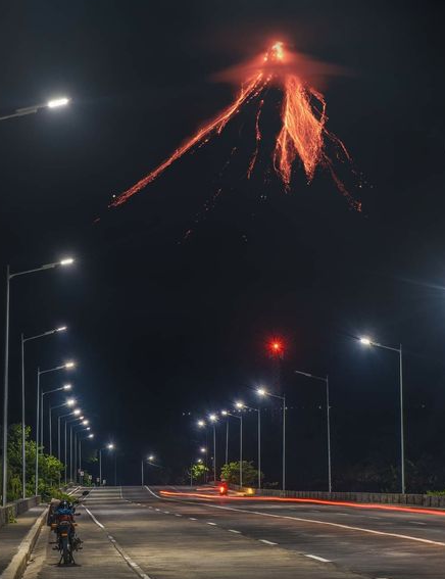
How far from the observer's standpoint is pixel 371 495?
238 feet

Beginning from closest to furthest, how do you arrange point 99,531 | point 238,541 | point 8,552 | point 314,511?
point 8,552, point 238,541, point 99,531, point 314,511

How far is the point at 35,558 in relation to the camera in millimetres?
27774

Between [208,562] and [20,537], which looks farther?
[20,537]

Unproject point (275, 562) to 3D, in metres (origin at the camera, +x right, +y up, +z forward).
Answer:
(0.95, -4.93, 23.98)

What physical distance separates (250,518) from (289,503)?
24.8 m

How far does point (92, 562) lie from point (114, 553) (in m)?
2.40

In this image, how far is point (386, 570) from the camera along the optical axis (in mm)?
21662

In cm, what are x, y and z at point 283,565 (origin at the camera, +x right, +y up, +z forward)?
(106, -481, 2315)

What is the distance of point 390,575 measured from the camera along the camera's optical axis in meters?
20.6

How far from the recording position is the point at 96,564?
24756mm

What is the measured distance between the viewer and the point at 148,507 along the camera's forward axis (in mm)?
67190

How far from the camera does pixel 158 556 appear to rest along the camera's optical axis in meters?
26.7

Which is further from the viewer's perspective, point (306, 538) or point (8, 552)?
point (306, 538)

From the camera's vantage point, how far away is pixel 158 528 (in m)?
39.8

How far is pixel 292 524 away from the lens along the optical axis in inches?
1601

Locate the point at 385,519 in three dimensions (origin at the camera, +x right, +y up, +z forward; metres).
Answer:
(5.32, -7.51, 43.34)

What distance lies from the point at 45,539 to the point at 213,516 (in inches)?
637

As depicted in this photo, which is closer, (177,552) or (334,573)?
(334,573)

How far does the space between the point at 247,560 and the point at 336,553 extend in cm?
217

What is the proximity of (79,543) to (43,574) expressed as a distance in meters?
2.75

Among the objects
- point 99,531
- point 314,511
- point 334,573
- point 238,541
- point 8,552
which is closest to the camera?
point 334,573

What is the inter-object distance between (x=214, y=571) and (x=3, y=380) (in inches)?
954
